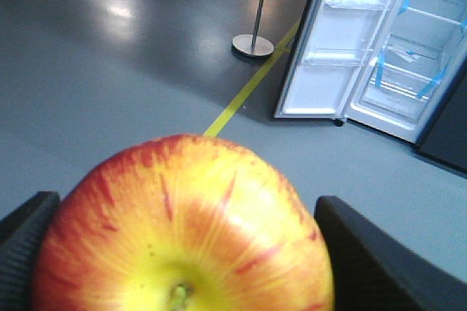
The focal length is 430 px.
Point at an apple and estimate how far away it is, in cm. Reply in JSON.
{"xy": [184, 239], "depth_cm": 9.0}
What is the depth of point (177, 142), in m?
0.10
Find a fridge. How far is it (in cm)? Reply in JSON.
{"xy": [381, 44], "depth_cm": 200.8}
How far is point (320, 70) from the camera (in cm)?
199.0
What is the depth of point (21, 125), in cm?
195.1
